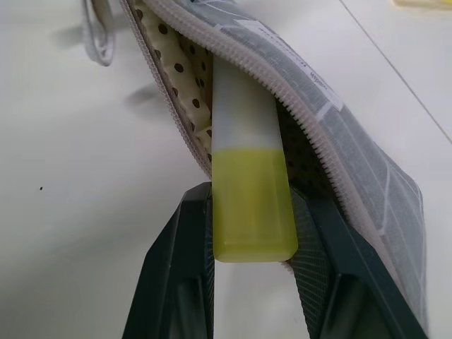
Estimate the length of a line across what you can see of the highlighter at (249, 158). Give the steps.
Actual size ≈ 2.4 cm
Opposite edges: (212, 159), (285, 158)
Size in pixels = sqrt((285 - 212)^2 + (159 - 158)^2) = 73 px
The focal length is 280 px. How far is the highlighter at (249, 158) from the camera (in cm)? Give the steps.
Distance from the camera = focal length * actual size / size in pixels = 280 * 2.4 / 73 = 9.2 cm
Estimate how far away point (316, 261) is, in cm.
6.6
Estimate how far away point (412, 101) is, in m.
0.25
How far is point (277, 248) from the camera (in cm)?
7.7
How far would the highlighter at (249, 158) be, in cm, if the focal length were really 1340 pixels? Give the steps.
Distance from the camera = focal length * actual size / size in pixels = 1340 * 2.4 / 73 = 44.1 cm
